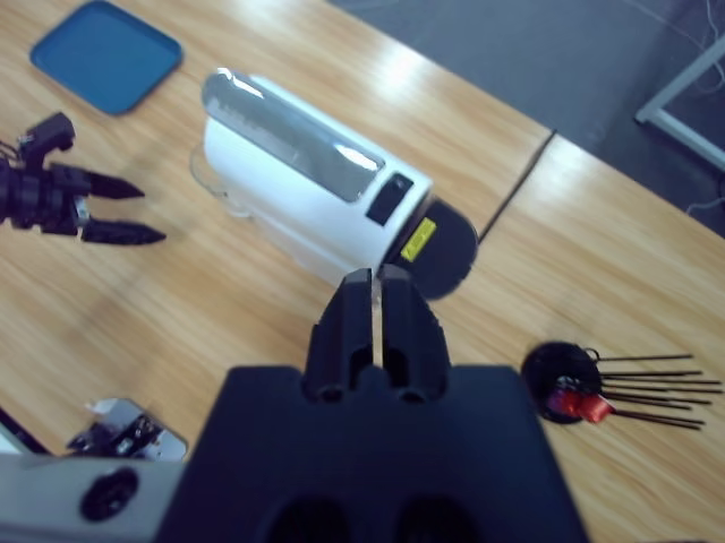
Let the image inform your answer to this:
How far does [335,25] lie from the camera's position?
0.576 meters

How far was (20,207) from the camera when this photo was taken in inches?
11.60

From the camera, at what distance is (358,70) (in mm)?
558

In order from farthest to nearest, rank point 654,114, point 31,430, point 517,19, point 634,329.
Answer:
point 517,19, point 654,114, point 634,329, point 31,430

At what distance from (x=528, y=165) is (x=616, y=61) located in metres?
1.612

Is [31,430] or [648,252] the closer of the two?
[31,430]

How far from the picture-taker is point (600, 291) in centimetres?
49.8

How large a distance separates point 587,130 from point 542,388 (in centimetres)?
147.1

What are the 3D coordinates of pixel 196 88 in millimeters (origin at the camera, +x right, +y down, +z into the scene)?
(-280, -318, 533)

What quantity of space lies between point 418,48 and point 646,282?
1463mm

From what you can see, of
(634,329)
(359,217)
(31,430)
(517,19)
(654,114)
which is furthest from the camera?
(517,19)

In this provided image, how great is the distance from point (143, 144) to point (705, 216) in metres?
1.977

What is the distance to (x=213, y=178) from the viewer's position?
501mm

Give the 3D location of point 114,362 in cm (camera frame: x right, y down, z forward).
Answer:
(-33.5, 9.8, 43.6)

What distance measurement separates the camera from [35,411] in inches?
16.36

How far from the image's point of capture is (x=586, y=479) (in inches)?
17.33

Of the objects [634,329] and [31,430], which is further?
[634,329]

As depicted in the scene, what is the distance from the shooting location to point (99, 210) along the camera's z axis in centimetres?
48.0

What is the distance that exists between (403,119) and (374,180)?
0.331 m

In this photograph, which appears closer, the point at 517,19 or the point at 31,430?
the point at 31,430

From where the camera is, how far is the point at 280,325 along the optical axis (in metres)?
0.460

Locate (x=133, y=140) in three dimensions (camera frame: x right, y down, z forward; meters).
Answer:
(-0.363, -0.224, 0.507)

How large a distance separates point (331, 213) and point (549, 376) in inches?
14.68
